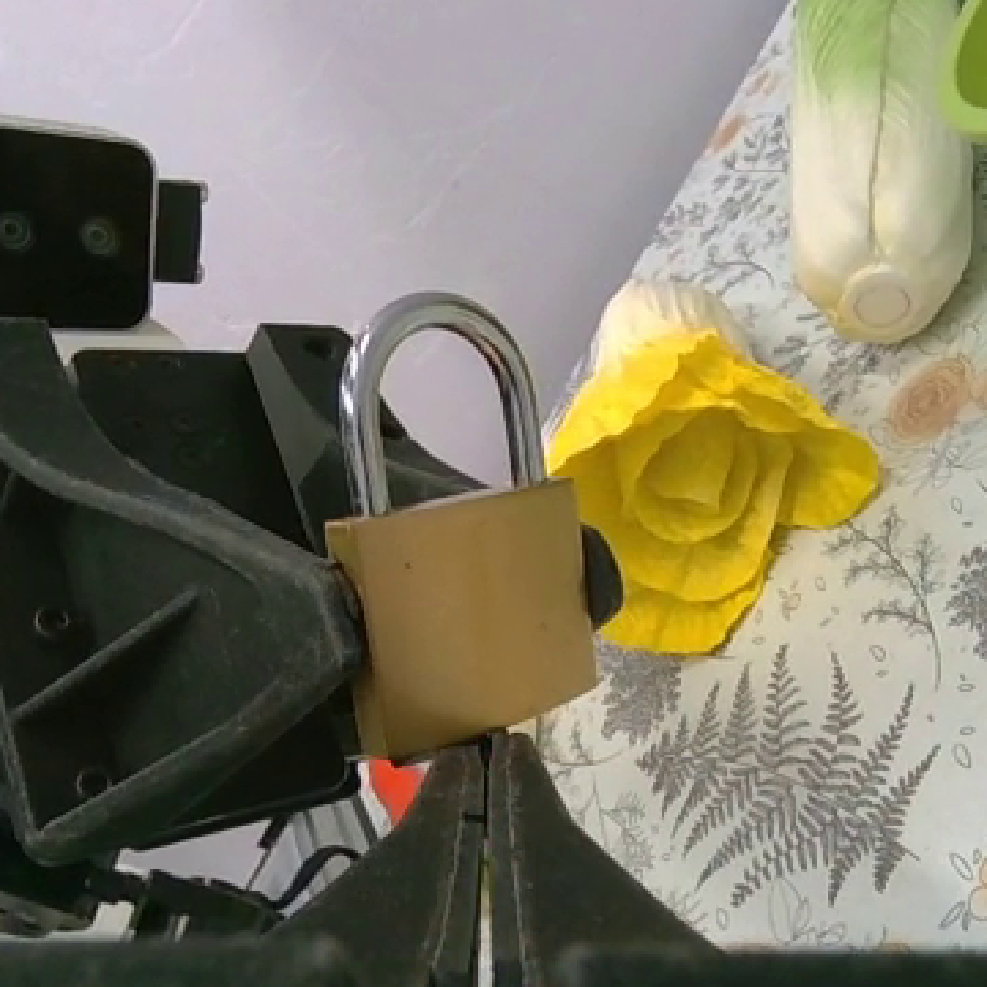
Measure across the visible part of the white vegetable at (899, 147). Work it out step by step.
Real size ≈ 6.8 cm
Endpoints: (794, 147), (969, 147)
Apparent size = 969 - 794 = 175 px
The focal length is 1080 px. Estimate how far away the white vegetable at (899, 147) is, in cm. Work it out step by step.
Distance from the camera = focal length · real size / apparent size = 1080 · 6.8 / 175 = 42.0 cm
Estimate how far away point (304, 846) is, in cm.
78.5
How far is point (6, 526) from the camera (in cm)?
18.7
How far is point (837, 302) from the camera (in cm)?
41.9
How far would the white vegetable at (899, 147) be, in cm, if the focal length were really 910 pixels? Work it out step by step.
Distance from the camera = focal length · real size / apparent size = 910 · 6.8 / 175 = 35.4 cm
